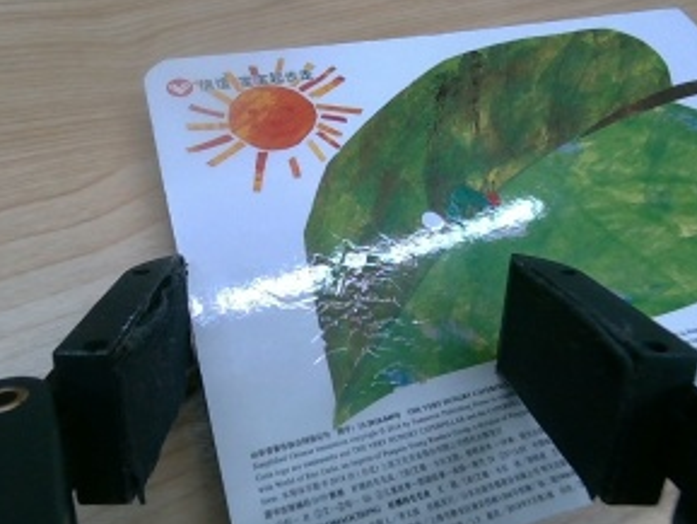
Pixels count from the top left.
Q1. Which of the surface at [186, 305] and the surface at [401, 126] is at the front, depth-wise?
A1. surface at [186, 305]

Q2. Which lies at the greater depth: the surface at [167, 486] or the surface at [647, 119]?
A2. surface at [647, 119]

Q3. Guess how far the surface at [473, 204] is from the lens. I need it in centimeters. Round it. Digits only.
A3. 13

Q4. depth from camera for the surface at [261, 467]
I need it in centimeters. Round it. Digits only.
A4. 8

